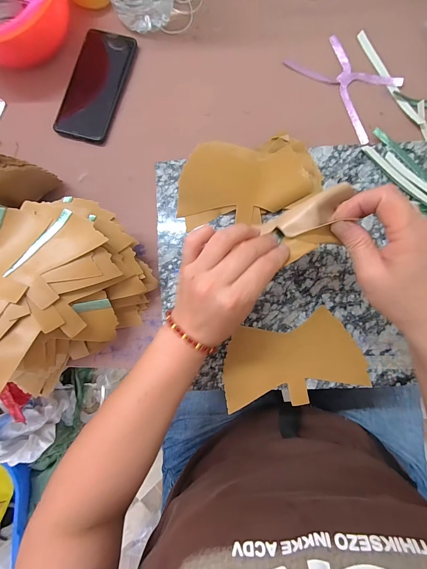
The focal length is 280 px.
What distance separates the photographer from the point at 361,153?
0.360 meters

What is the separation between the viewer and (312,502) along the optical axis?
0.724 ft

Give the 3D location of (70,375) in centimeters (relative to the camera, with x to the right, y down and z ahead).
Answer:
(-49.5, 31.5, 97.8)

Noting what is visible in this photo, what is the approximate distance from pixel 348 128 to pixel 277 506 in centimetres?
43.0

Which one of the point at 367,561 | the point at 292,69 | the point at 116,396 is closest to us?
the point at 367,561

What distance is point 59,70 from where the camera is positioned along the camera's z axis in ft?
1.343

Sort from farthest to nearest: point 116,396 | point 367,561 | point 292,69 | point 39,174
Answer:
1. point 292,69
2. point 39,174
3. point 116,396
4. point 367,561

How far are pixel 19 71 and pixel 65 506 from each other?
0.550 m

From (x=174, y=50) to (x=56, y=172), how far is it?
0.247 m

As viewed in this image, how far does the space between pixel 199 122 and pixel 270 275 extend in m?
0.286

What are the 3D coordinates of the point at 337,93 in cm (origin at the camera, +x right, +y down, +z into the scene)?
(16.8, -25.9, 38.3)

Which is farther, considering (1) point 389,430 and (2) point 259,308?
(1) point 389,430

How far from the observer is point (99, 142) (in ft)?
1.294

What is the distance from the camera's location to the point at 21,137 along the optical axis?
40.4cm

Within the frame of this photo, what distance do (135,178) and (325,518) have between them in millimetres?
420

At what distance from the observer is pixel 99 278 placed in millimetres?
298

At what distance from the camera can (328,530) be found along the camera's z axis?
0.193 m

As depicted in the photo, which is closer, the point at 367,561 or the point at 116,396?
the point at 367,561

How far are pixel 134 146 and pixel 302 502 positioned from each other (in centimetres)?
44.5

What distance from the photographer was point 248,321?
34.5cm

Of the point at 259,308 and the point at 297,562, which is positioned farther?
the point at 259,308

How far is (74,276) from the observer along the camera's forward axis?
29.1 cm

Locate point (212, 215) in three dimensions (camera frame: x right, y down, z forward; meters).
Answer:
(-0.001, -0.088, 0.358)
